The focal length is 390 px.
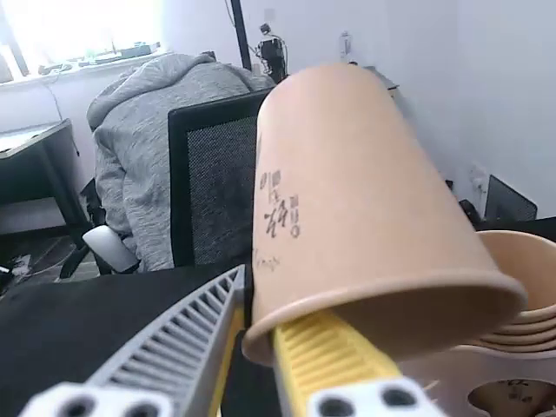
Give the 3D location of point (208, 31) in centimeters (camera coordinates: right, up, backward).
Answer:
(-32.3, 91.6, -211.3)

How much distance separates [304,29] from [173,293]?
171.2 centimetres

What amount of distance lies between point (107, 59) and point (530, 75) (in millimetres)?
2038

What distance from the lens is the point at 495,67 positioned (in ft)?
4.597

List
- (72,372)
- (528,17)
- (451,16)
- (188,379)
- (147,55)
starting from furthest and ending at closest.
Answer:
1. (147,55)
2. (451,16)
3. (528,17)
4. (72,372)
5. (188,379)

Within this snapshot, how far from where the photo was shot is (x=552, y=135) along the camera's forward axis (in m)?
1.185

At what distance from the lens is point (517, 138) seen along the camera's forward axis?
138.7 centimetres

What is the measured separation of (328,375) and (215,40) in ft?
7.392

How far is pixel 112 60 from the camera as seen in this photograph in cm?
223.4

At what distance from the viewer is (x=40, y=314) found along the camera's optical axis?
55.2 centimetres

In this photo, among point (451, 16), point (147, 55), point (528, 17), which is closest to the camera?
point (528, 17)

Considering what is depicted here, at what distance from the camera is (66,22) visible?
2.158 metres

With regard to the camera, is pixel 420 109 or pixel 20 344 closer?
pixel 20 344

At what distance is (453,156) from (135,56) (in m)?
1.790

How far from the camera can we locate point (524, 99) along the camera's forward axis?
50.52 inches

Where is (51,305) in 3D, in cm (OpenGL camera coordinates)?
(-31.0, -14.6, -56.8)

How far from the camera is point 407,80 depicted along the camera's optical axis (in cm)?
201.1

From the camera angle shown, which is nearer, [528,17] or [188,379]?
[188,379]

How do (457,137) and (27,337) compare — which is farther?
(457,137)

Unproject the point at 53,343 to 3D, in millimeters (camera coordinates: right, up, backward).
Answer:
(-268, -174, -494)

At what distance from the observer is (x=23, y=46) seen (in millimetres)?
2172

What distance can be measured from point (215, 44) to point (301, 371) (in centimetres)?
225.3
